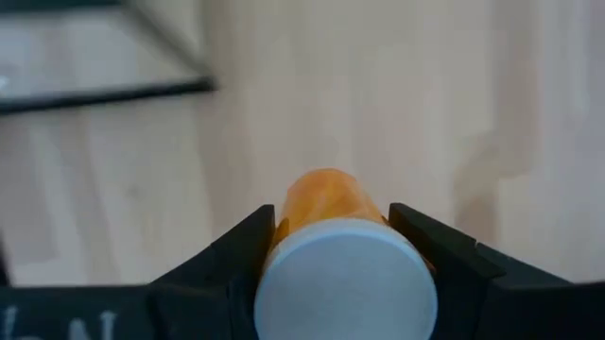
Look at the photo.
* **depth reading for pixel (375,176):** 29.6 centimetres
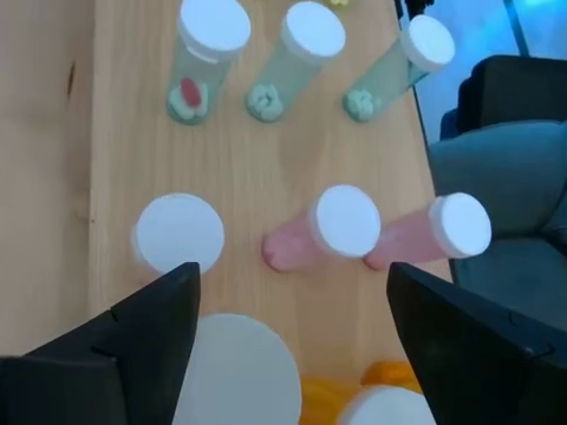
* **depth reading for pixel (245,190):** 19.5 centimetres
